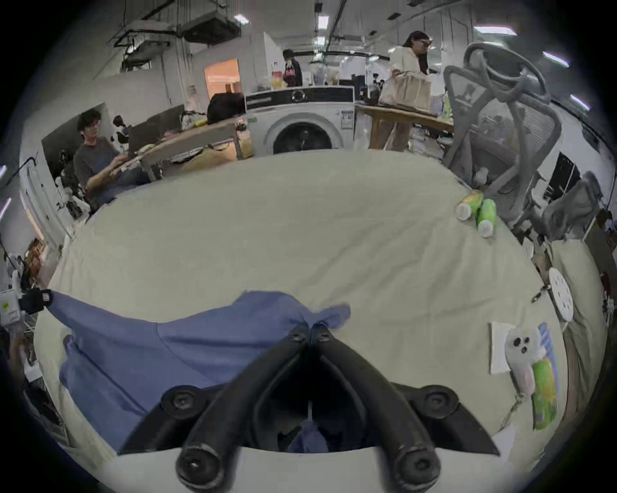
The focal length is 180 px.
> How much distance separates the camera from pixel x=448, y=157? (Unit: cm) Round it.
Approximately 65cm.
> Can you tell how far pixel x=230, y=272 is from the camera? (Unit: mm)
Somewhere near 278mm.
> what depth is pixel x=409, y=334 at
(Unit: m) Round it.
0.19m, roughly.
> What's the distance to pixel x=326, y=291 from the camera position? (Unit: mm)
It's roughly 246mm from the lens.
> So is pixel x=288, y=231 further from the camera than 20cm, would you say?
Yes.
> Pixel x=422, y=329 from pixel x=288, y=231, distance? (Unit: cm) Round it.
roughly 27cm
